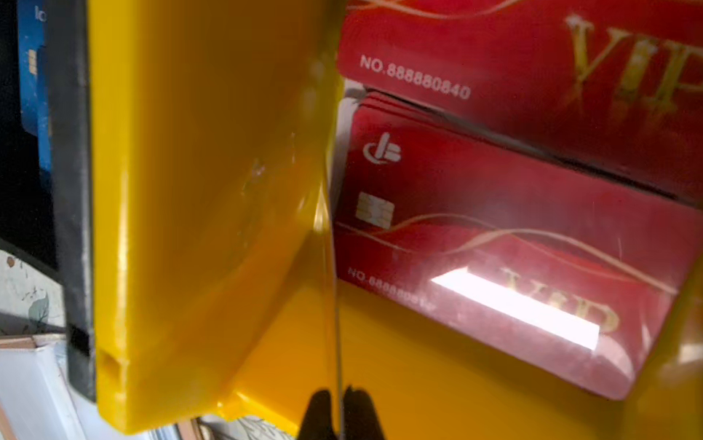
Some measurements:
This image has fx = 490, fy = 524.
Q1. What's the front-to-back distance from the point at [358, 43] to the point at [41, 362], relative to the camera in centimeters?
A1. 15.8

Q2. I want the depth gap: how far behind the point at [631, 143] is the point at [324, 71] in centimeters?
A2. 2.4

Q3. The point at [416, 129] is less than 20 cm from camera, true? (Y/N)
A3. Y

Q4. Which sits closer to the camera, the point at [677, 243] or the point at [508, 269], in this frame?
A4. point at [677, 243]

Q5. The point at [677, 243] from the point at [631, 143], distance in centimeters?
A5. 2.7

